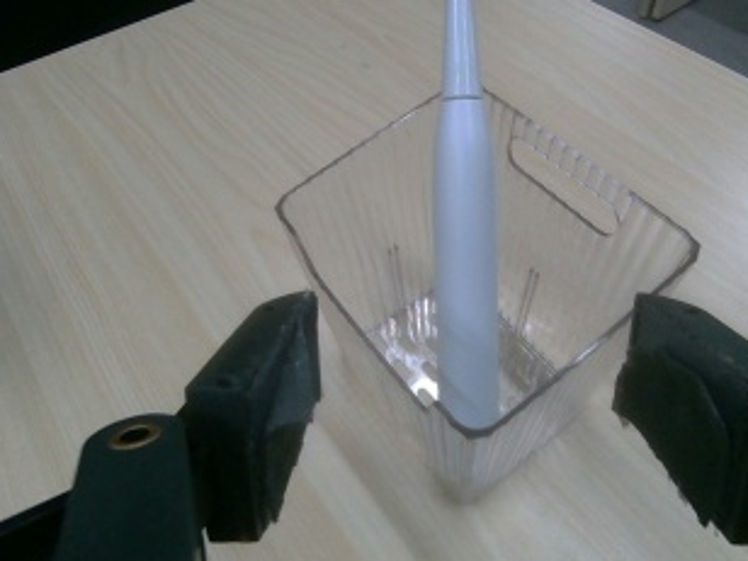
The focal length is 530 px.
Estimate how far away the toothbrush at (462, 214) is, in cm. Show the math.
Physical size ≈ 2.2 cm
Edges: (432, 215), (493, 214)
Size in the image = √((493 − 432)² + (215 − 214)²) = 61 px
Distance from the camera = focal length × physical size ÷ size in the image = 530 × 2.2 ÷ 61 = 19.1 cm
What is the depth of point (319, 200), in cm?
19.6
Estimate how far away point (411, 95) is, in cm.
39.2
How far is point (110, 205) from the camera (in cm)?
33.4
